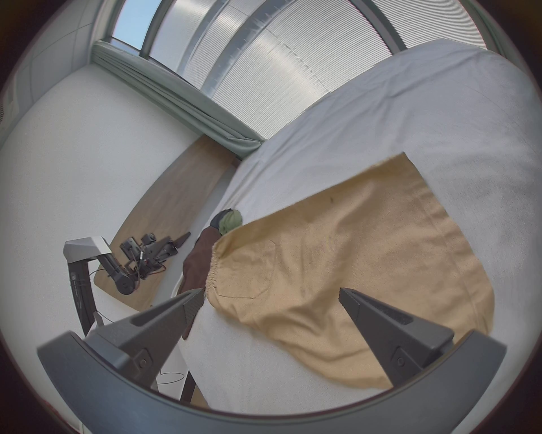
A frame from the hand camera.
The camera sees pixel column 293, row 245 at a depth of 24.5 cm.
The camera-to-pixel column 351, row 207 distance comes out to 19.6 cm.
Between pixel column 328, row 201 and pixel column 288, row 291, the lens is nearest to pixel column 288, row 291.
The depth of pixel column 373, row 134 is 25.2 cm.
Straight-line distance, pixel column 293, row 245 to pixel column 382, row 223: 14.1 cm.
